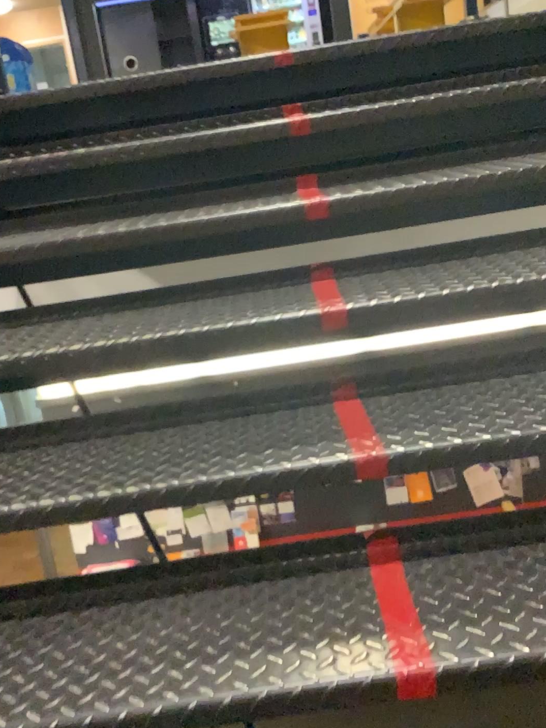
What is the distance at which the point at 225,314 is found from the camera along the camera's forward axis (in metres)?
1.59

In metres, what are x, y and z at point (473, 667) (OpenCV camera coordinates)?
(0.24, 0.37, 1.01)

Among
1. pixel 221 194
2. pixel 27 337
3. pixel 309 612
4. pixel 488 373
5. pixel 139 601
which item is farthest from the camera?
pixel 221 194

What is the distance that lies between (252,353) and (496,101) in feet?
3.42

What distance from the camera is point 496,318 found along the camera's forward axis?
5.02 ft

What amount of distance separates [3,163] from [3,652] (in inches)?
50.6

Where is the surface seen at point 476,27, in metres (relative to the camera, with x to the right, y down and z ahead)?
(0.55, -0.91, 2.25)

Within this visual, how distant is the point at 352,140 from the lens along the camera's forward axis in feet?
6.78

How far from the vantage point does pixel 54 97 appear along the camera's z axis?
2.30 metres

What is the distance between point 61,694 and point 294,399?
0.67 meters

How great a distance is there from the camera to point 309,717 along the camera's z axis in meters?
1.05

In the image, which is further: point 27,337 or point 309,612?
point 27,337

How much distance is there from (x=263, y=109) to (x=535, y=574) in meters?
1.48

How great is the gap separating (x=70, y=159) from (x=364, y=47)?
94cm

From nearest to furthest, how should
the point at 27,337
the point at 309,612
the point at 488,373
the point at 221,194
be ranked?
1. the point at 309,612
2. the point at 488,373
3. the point at 27,337
4. the point at 221,194

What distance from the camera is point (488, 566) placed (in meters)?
1.21

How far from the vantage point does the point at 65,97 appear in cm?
231

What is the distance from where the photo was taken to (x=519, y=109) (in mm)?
2087

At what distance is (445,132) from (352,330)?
2.47ft

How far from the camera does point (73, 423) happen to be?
158 centimetres

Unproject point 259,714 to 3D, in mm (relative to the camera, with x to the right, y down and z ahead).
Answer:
(-16, 436, 1027)
